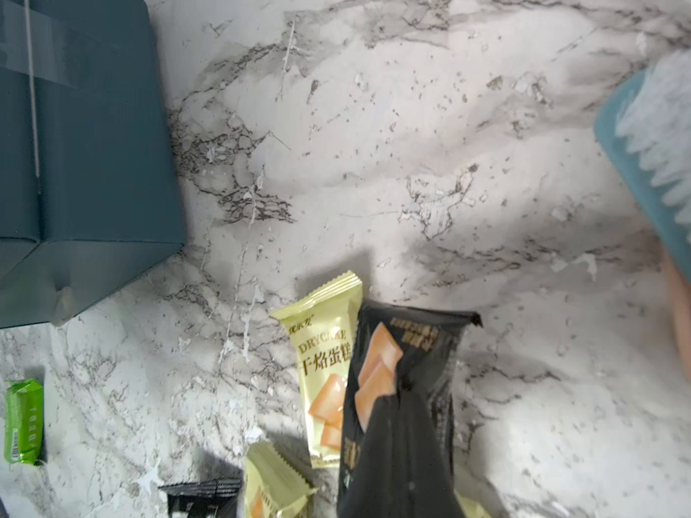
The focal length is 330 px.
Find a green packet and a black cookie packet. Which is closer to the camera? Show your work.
Green packet: at (24, 394), depth ≈ 32.5 cm
Black cookie packet: at (398, 402), depth ≈ 9.2 cm
Comparison: 9.2 < 32.5
Closer: black cookie packet
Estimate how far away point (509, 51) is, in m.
0.147
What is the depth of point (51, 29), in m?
0.203
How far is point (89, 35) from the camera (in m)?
0.222
